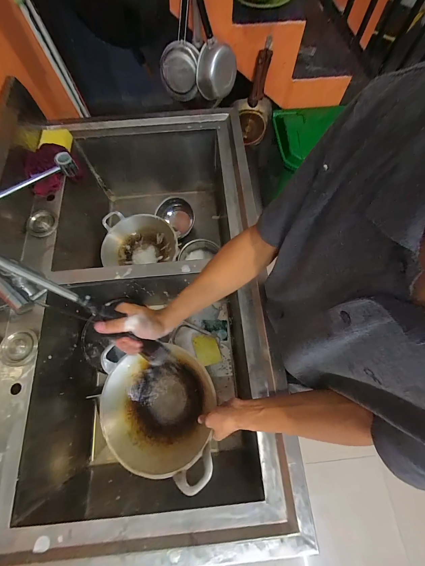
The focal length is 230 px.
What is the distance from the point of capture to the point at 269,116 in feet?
4.20

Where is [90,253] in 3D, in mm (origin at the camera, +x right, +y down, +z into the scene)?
(-447, -107, 852)

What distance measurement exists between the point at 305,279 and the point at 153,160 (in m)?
0.86

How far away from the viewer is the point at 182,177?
1038mm

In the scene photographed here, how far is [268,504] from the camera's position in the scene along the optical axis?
0.46 metres

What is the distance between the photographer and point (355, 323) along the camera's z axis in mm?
242

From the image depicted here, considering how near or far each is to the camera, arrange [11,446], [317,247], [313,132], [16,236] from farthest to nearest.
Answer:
1. [313,132]
2. [16,236]
3. [11,446]
4. [317,247]

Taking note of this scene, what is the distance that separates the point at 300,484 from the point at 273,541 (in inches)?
4.13

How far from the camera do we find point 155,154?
911 mm

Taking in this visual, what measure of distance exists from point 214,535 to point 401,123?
68.7 cm

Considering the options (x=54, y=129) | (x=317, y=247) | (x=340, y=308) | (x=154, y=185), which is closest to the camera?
(x=340, y=308)

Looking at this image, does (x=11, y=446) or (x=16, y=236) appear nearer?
(x=11, y=446)

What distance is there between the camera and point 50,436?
609 mm

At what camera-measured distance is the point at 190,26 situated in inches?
34.69

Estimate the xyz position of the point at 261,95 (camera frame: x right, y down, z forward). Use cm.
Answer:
(25.2, -96.5, 118.8)

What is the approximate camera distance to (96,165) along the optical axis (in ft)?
3.02

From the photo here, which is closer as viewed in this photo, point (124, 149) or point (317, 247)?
point (317, 247)

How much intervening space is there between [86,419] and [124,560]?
0.39 meters

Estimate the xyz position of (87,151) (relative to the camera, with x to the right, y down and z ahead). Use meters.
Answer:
(-0.460, -0.485, 0.854)

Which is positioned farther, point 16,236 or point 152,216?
point 152,216

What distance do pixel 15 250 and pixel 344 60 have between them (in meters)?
1.68

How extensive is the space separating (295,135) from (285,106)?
0.839 ft

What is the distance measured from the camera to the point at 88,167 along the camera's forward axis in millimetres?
914
